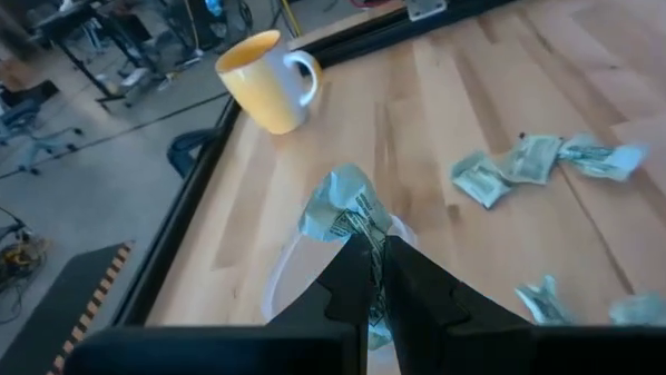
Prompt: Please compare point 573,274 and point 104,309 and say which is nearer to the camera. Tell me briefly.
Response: Should be point 573,274.

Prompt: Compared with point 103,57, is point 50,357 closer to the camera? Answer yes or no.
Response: Yes

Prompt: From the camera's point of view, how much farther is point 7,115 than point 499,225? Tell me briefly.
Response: Point 7,115 sits 3.75 m further back.

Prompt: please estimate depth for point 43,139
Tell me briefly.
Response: The camera is 4.17 m from point 43,139.

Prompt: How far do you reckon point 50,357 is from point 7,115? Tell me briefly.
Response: My estimate is 3.66 m.

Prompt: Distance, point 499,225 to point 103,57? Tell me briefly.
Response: Straight line: 5.23 m.

